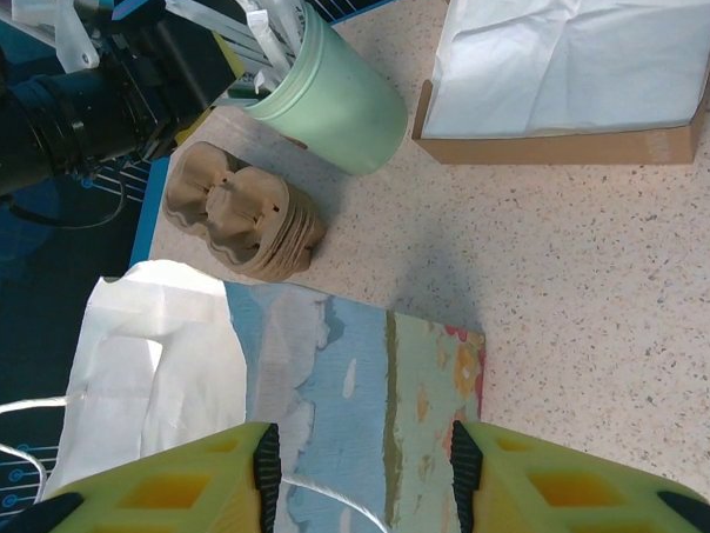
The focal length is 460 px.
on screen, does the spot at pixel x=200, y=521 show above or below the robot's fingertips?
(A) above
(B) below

B

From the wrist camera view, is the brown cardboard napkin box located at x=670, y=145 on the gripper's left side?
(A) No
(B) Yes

A

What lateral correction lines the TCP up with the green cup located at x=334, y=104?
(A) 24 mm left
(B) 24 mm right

A

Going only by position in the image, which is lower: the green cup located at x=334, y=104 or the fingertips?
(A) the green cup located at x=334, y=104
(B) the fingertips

B

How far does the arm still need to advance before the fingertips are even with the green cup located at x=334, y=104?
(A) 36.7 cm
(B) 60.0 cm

A

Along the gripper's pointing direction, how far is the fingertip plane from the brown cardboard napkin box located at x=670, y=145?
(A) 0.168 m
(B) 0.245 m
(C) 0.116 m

B

